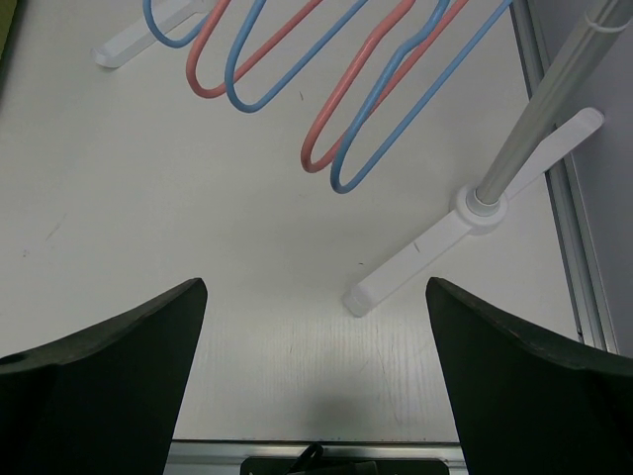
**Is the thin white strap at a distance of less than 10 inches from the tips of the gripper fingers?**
yes

